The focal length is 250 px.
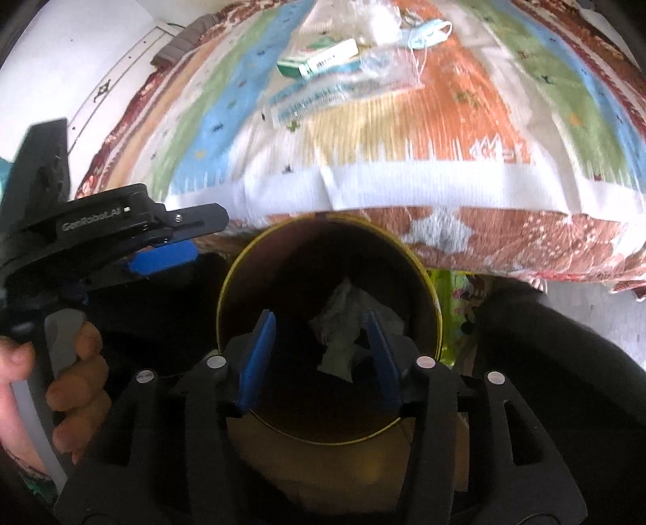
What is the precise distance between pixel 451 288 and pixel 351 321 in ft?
0.673

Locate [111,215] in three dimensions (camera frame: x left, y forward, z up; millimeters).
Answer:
(83, 71, 16)

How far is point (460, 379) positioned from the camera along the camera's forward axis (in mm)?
69

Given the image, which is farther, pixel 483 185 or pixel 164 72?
pixel 164 72

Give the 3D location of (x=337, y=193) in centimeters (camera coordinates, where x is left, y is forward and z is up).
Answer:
(-1.5, 22.1, 5.7)

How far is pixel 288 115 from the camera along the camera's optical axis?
0.250m

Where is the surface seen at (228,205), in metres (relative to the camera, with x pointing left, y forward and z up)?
(0.107, 0.270, 0.058)

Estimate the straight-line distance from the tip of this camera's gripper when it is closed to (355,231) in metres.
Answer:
0.137

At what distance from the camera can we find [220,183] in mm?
270

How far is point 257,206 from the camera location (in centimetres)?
25.9

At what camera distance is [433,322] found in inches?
7.70

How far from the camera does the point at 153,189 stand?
0.344 m

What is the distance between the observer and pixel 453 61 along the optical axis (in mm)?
207

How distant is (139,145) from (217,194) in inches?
16.90

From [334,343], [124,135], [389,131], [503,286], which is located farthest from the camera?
[124,135]

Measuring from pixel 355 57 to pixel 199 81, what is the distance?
1.396ft

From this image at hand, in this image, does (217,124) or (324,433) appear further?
(217,124)

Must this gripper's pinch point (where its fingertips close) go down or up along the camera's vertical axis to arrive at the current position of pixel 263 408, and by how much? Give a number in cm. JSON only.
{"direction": "down", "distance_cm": 14.0}

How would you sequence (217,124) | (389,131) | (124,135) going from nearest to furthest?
(389,131) < (217,124) < (124,135)

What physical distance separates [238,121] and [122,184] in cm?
35.6

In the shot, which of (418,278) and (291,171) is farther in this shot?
(291,171)

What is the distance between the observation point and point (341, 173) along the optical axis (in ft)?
0.707

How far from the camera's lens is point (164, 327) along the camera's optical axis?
0.268 metres

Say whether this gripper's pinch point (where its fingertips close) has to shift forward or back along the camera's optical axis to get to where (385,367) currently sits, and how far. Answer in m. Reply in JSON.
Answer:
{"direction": "back", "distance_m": 0.046}

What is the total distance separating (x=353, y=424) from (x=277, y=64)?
0.466 m

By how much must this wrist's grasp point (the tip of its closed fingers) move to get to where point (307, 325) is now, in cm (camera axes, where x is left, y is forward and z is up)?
(2.4, 30.7, -8.8)

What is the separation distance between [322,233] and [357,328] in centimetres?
23.0
